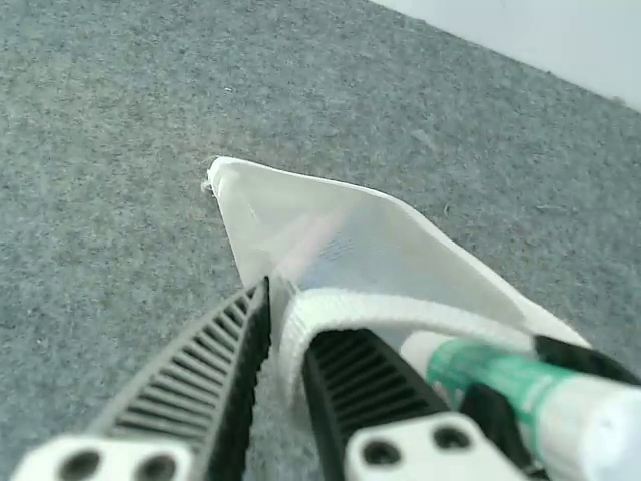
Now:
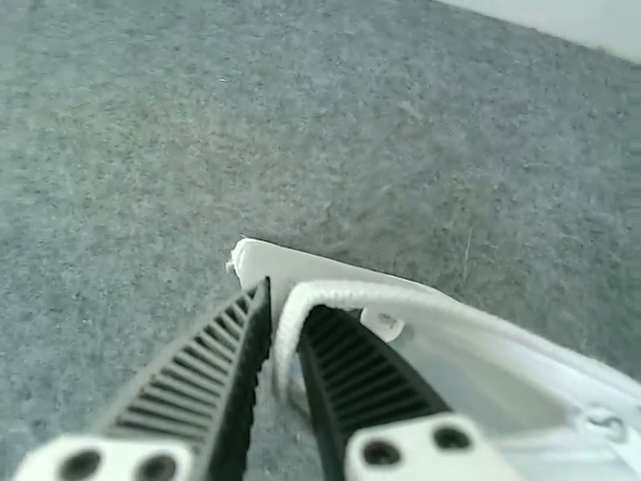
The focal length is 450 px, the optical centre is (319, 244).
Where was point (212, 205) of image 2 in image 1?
[204, 221]
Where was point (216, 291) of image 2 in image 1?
[200, 316]
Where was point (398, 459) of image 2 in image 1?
on the gripper
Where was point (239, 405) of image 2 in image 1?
on the gripper
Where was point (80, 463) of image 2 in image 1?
on the gripper
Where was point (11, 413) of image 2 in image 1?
out of view
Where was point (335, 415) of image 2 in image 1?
on the gripper
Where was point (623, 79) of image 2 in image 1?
out of view
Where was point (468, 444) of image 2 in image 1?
on the gripper
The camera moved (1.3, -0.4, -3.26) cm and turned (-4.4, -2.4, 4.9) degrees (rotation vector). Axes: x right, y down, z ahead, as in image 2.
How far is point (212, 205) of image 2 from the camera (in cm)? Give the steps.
In image 1: (204, 221)
Lens distortion: small
Without the rotation = (204, 221) rotated by (4.4, 2.4, -4.9) degrees = (220, 196)
Parallax in y = 196 - 205 = -9 px, too small to triangulate
Depth ≈ 32.7 cm
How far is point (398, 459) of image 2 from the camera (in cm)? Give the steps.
In image 1: it moves with the camera, so can't triangulate
Depth ≈ 7.3 cm
